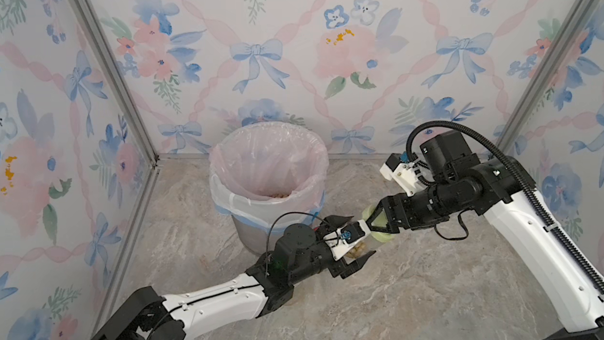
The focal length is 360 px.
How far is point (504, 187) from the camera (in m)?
0.49
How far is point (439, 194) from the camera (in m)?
0.60
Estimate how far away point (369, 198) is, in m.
1.12
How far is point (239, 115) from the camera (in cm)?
114.3
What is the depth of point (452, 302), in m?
0.91
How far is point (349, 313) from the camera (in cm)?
89.7
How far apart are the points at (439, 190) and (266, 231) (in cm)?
38.9
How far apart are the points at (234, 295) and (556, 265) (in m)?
0.44
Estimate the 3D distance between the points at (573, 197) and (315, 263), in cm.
71.8
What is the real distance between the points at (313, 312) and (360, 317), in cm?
11.7
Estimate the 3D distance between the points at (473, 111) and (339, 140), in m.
0.43
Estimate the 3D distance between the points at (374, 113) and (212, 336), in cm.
79.2
